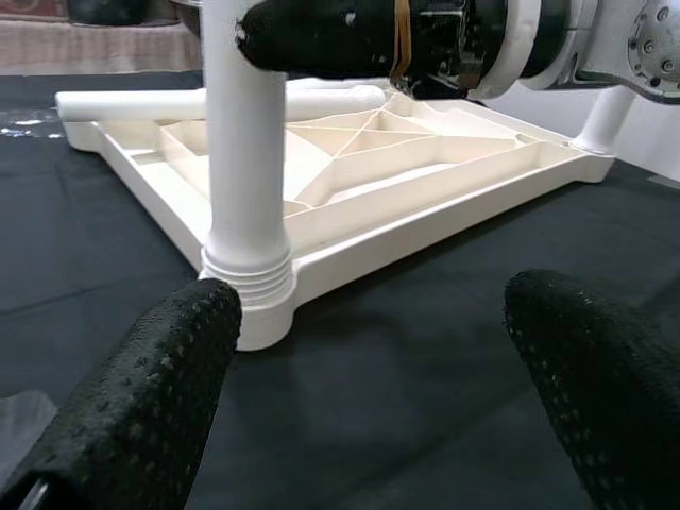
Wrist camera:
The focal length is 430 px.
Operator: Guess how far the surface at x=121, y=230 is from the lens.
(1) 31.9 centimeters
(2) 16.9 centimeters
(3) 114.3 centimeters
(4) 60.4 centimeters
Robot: 1
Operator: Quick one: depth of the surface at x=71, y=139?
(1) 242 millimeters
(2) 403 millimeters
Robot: 2
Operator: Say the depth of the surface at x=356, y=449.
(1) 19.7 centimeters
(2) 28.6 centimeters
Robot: 1
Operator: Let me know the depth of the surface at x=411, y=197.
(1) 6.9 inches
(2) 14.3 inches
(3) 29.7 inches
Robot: 2
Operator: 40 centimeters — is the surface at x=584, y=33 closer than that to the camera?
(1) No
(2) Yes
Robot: 2
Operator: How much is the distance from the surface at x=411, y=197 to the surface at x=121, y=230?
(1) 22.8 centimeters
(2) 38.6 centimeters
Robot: 1
